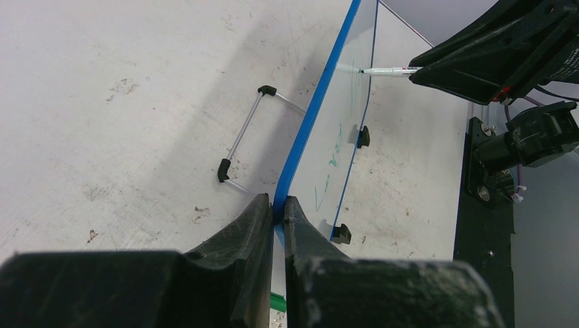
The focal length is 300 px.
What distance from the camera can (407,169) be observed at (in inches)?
18.46

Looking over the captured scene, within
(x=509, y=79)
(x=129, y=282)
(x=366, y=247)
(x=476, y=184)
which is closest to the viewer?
(x=129, y=282)

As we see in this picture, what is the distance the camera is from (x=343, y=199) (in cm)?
39.4

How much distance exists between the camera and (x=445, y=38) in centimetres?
69.8

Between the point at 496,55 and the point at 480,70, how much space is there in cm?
1.8

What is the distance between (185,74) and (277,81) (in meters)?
0.13

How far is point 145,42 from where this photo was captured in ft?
1.15

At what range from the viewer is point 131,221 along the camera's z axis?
0.28 metres

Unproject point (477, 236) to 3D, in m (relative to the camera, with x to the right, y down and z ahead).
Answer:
(0.311, 0.113, 0.480)

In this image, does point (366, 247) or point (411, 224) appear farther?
point (411, 224)

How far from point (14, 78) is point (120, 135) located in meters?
0.10

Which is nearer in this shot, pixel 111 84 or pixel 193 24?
pixel 111 84

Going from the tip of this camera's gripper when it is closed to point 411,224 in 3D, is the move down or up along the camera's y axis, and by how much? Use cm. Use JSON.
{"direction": "down", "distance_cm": 6.6}

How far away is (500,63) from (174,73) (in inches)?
13.46

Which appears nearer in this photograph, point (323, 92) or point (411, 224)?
point (323, 92)

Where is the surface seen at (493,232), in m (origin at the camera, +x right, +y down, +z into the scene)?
(0.352, 0.111, 0.501)

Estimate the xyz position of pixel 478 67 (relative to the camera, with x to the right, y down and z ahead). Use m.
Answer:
(0.180, -0.095, 0.277)

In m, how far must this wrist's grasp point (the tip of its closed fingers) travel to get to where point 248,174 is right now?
0.20

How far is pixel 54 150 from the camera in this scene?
269 millimetres

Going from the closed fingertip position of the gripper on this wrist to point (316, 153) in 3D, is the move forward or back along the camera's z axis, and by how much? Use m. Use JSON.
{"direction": "forward", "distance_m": 0.038}

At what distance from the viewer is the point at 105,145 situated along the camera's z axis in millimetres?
289

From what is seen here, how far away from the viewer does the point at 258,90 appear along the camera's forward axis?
0.40m

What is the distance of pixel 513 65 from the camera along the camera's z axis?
0.27 meters

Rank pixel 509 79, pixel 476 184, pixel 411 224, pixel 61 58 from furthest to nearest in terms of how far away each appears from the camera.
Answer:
pixel 476 184
pixel 411 224
pixel 61 58
pixel 509 79

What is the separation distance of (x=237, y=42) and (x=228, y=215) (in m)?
0.25

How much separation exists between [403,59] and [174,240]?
53.6 centimetres

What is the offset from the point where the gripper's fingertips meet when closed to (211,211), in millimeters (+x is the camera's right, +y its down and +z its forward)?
(-75, 29, 162)
